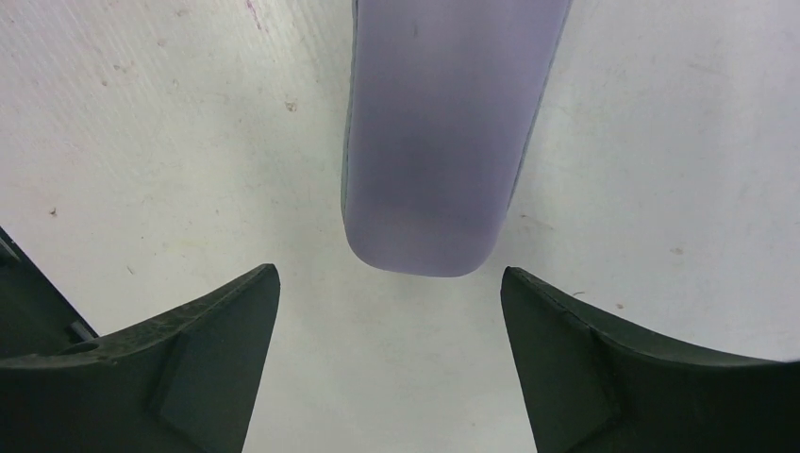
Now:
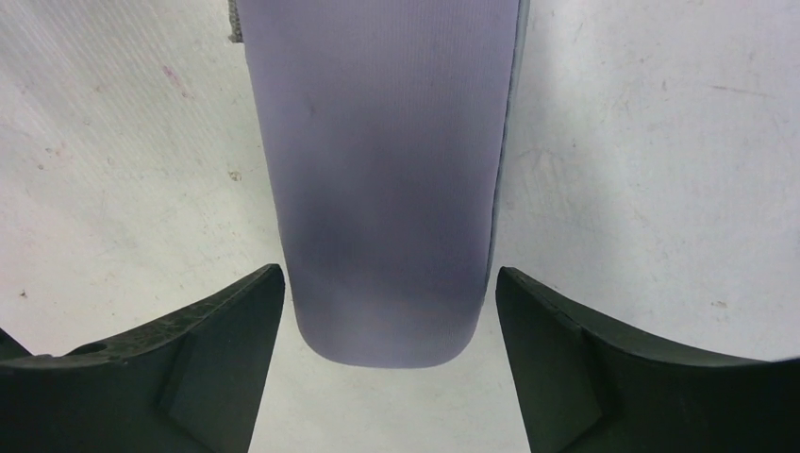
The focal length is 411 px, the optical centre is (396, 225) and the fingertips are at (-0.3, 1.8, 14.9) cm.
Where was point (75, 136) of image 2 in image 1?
[145, 55]
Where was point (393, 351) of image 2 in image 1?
[424, 264]
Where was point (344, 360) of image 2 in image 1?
[386, 263]
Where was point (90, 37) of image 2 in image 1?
out of view
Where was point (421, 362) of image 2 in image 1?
[443, 273]
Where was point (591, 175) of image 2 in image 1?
[590, 129]
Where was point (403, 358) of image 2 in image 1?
[430, 269]
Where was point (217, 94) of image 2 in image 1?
[289, 30]
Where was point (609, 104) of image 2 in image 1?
[611, 71]
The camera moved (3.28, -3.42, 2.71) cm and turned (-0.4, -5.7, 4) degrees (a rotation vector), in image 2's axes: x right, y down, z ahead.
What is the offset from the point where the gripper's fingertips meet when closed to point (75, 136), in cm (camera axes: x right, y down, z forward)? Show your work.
In image 1: (145, 55)
Lens distortion: small
Without the rotation = (145, 55) rotated by (0.4, 5.7, -4) degrees = (187, 77)
Parallax in x = 187 - 75 = 112 px
Pixels from centre = 187 - 396 = -209 px
Depth = (focal length · move right - pixels from centre · move ahead) / parallax = (411 · 3.28 - (-209) · 2.71) / 112 = (1348.08 - (-566.39)) / 112 = 1914.47 / 112 = 17.1 cm
Right of the camera ≈ -13.6 cm
Down from the camera ≈ -3.8 cm
From the fingertips = (right, down, depth) - fingertips = (-13.6, -3.8, 17.1) - (-0.3, 1.8, 14.9) = (-13.3, -5.6, 2.2) cm
Would closing now pinch that exact spot? no
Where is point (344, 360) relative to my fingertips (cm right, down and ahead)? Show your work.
In image 1: (386, 263)
Lens distortion: small
Without the rotation = (386, 263) rotated by (0.4, 5.7, -4) degrees = (429, 259)
Parallax in y = 259 - 360 = -101 px
Pixels from centre = 259 - 225 = 34 px
Depth = (focal length · move down - pixels from centre · move ahead) / parallax = (411 · (-3.42) - 34 · 2.71) / (-101) = (-1405.62 - 92.14) / (-101) = -1497.76 / (-101) = 14.8 cm
Right of the camera = (x - centre x) · depth / focal length = (344 - 396) · 14.8 / 411 = -1.9 cm
Down from the camera = (y - centre y) · depth / focal length = (360 - 225) · 14.8 / 411 = 4.9 cm
From the fingertips = (right, down, depth) - fingertips = (-1.9, 4.9, 14.8) - (-0.3, 1.8, 14.9) = (-1.6, 3.1, -0.1) cm
Would closing now pinch that exact spot? no
